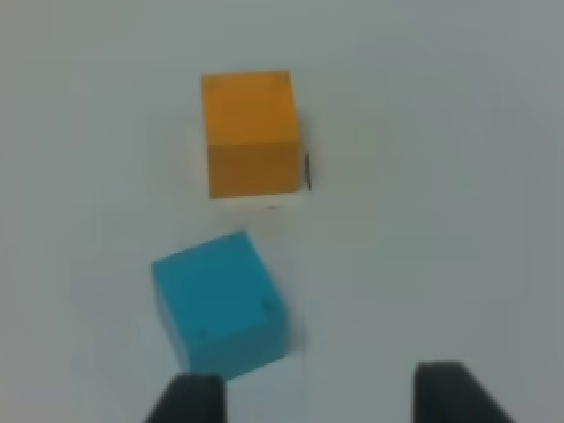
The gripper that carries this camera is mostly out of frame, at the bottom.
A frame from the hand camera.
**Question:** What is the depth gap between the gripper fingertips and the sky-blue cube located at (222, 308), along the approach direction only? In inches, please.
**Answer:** About 8.6 in.

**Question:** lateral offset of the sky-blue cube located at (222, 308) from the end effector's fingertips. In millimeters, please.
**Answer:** 17 mm to the left.

